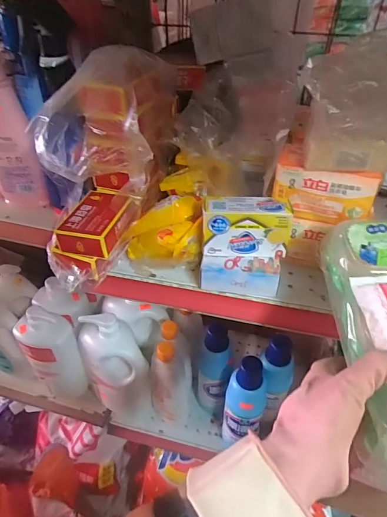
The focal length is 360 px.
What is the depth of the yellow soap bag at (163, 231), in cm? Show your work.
Edges: (127, 232), (202, 232)
Physical size ~ 9.1 cm
Size in pixels = 202 - 127 = 75 px
Distance from the camera = focal length * physical size / size in pixels = 360 * 9.1 / 75 = 43.7 cm
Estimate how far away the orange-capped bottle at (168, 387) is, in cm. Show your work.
Edges: (170, 341), (170, 424)
Physical size ~ 15.9 cm
Size in pixels = 424 - 341 = 83 px
Distance from the camera = focal length * physical size / size in pixels = 360 * 15.9 / 83 = 69.0 cm
